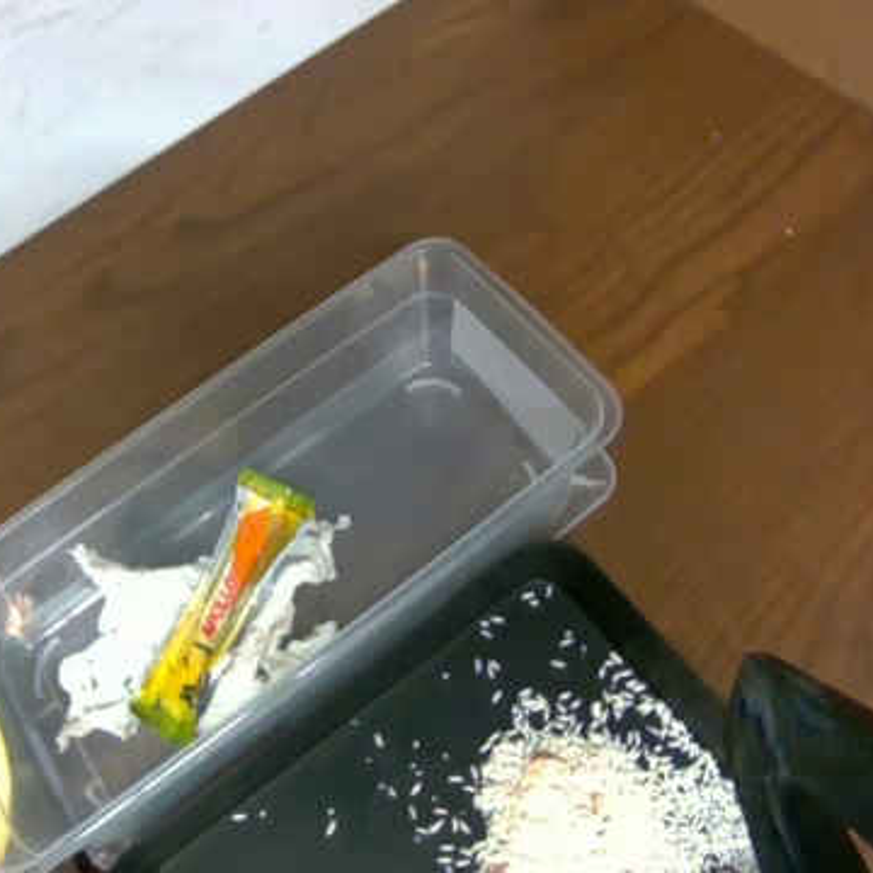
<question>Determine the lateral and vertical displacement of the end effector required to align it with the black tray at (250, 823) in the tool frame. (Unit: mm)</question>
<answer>38mm left and 253mm down</answer>
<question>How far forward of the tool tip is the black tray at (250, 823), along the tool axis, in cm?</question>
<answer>19.2cm</answer>
